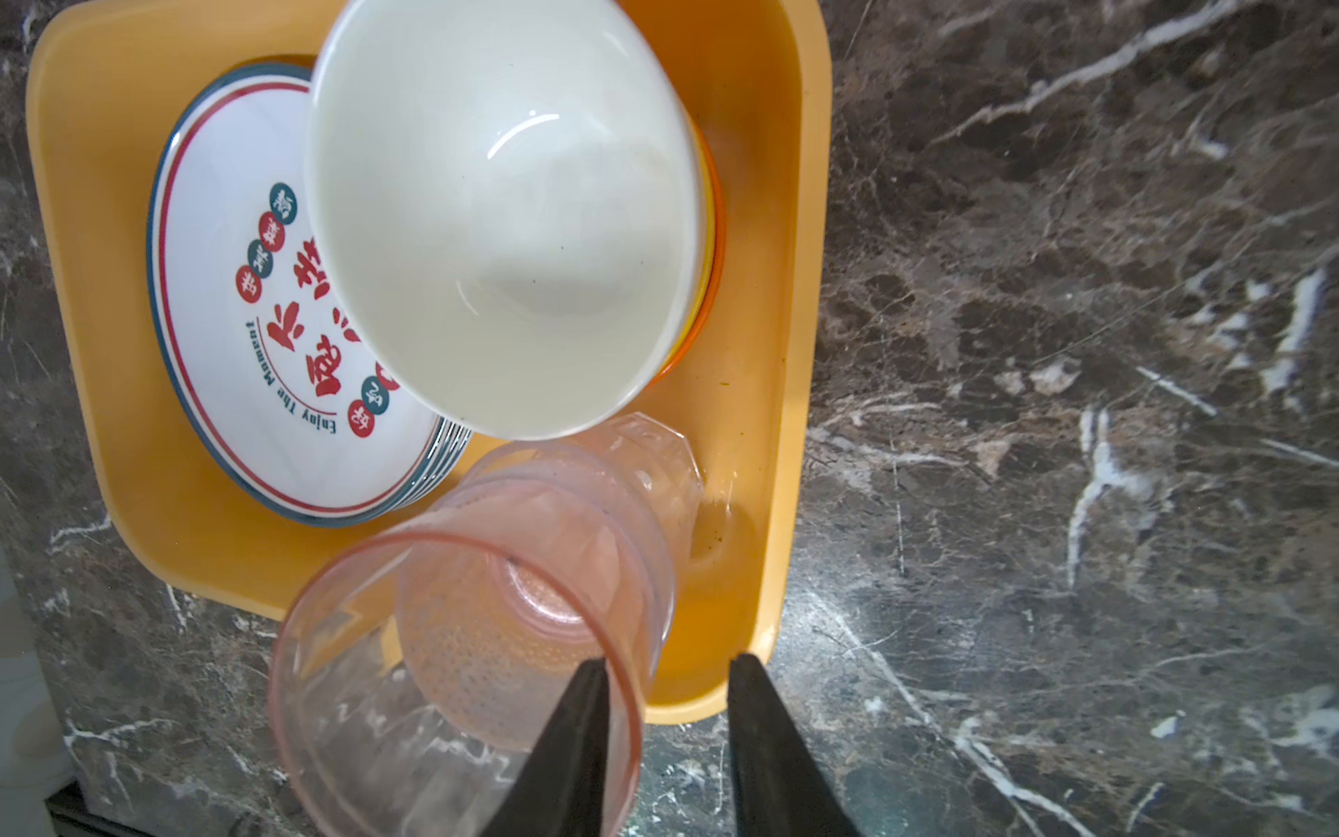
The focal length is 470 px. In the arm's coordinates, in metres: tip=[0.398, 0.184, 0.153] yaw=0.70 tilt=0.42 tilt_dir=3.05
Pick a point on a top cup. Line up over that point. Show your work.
Top cup: pixel (509, 190)
Spot straight below the gripper: (749, 480)
Error right in the image ≈ -0.080 m
Error up in the image ≈ 0.111 m
Image right, in the arm's axes = (cos(yaw), sin(yaw)) = (cos(0.70), sin(0.70)) = (0.765, 0.644)
Image up, in the arm's axes = (-sin(yaw), cos(yaw)) = (-0.644, 0.765)
Move = error right · image right + error up · image up = -0.080 · (0.765, 0.644) + 0.111 · (-0.644, 0.765) = (-0.133, 0.033) m
New position = tip + move = (0.398, 0.184) + (-0.133, 0.033) = (0.265, 0.217) m
Distance to move = √((-0.133)² + 0.033²) = 0.137 m
Lined up before moving (within 0.02 m)? 0.137 ≥ 0.02, so no
